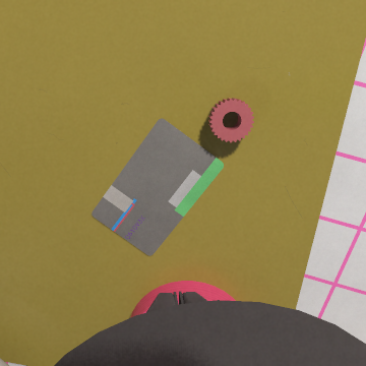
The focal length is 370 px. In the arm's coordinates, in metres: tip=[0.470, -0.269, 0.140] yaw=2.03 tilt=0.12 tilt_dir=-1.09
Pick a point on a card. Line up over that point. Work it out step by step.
Card: at (157, 187)
Spot straight below the gripper: (180, 177)
Error right in the image ≈ -0.016 m
Error up in the image ≈ -0.008 m
Image right, in the arm's axes = (cos(yaw), sin(yaw)) = (cos(2.03), sin(2.03)) = (-0.443, 0.896)
Image up, in the arm's axes = (-sin(yaw), cos(yaw)) = (-0.896, -0.443)
Move = error right · image right + error up · image up = -0.016 · (-0.443, 0.896) + (-0.008) · (-0.896, -0.443) = (0.014, -0.011) m
Goal = tip + move = (0.470, -0.269) + (0.014, -0.011) = (0.484, -0.280) m
Distance to move = √(0.014² + (-0.011)²) = 0.018 m
Already lined up (within 0.02 m)? 0.018 < 0.02, so yes
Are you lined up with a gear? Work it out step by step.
Gear: at (241, 122)
Spot straight below the gripper: (180, 177)
Error right in the image ≈ 0.037 m
Error up in the image ≈ 0.037 m
Image right, in the arm's axes = (cos(yaw), sin(yaw)) = (cos(2.03), sin(2.03)) = (-0.443, 0.896)
Image up, in the arm's axes = (-sin(yaw), cos(yaw)) = (-0.896, -0.443)
Move = error right · image right + error up · image up = 0.037 · (-0.443, 0.896) + 0.037 · (-0.896, -0.443) = (-0.050, 0.017) m
Goal = tip + move = (0.470, -0.269) + (-0.050, 0.017) = (0.420, -0.252) m
Distance to move = √((-0.050)² + 0.017²) = 0.053 m
Lined up (within 0.02 m)? 0.053 ≥ 0.02, so no
